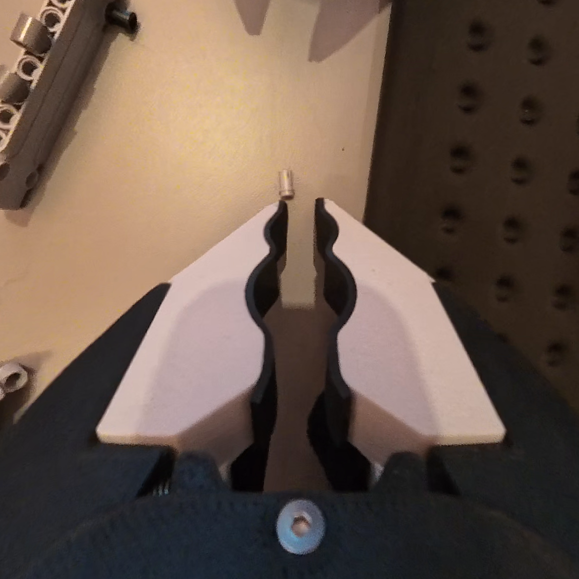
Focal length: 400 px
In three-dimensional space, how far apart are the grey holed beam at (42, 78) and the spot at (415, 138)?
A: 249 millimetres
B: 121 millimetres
B
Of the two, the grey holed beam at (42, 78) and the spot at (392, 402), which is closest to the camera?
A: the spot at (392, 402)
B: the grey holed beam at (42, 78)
A
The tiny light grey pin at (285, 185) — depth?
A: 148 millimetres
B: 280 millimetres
A
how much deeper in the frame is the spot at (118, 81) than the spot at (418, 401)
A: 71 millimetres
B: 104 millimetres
A
